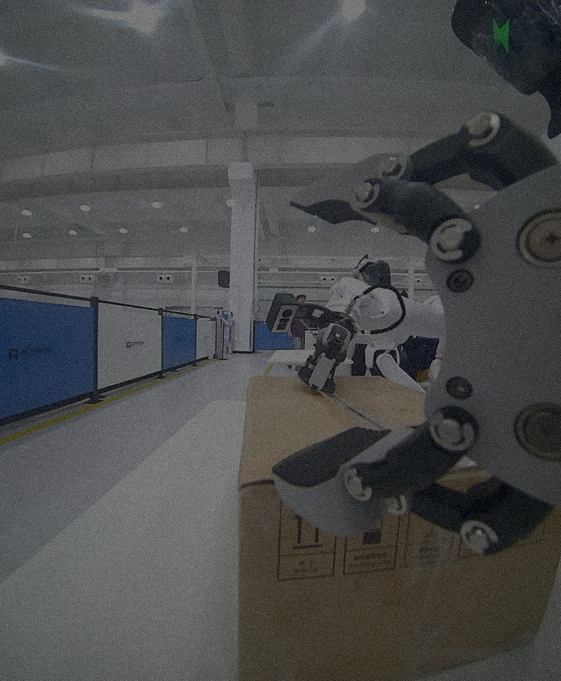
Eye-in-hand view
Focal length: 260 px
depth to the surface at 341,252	6.8 m
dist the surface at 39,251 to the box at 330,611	8.2 m
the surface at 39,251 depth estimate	5.6 m
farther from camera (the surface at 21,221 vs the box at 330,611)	the surface at 21,221
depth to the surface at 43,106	3.6 m
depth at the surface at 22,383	1.9 m
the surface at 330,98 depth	4.0 m
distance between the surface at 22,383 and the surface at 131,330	1.5 m
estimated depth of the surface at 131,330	3.3 m
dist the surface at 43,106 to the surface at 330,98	4.7 m
